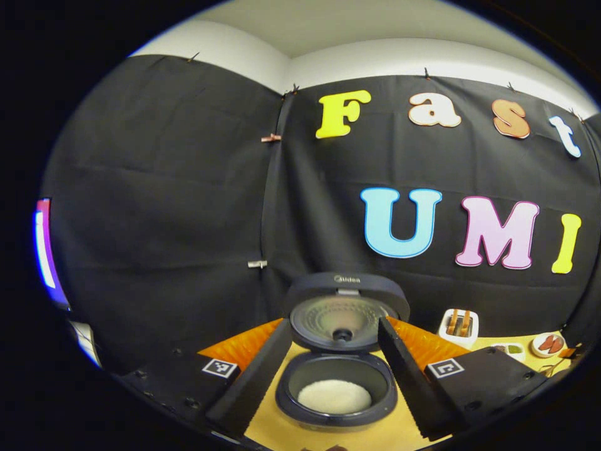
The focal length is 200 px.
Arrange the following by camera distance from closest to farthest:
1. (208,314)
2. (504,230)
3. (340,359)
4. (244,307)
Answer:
1. (340,359)
2. (504,230)
3. (208,314)
4. (244,307)

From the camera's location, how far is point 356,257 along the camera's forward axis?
2.571 feet

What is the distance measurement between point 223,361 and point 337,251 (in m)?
0.772

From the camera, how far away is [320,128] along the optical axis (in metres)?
0.926

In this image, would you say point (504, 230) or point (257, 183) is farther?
point (257, 183)

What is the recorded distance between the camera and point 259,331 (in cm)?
12.2

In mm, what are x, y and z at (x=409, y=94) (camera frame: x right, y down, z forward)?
(494, -749, 669)

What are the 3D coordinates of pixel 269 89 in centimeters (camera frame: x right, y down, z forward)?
(-23.3, -92.0, 93.6)

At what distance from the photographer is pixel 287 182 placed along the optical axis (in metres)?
0.998

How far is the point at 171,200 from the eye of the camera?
638 mm

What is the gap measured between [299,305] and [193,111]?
0.910m

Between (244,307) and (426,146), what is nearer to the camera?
(426,146)

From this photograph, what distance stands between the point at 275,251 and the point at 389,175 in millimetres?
668

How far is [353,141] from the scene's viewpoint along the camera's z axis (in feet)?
2.715

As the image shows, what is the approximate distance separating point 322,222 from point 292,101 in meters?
0.920

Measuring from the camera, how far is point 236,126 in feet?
2.721

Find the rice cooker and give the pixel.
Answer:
(336, 389)

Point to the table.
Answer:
[267, 430]

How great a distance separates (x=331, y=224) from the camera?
2.787 feet
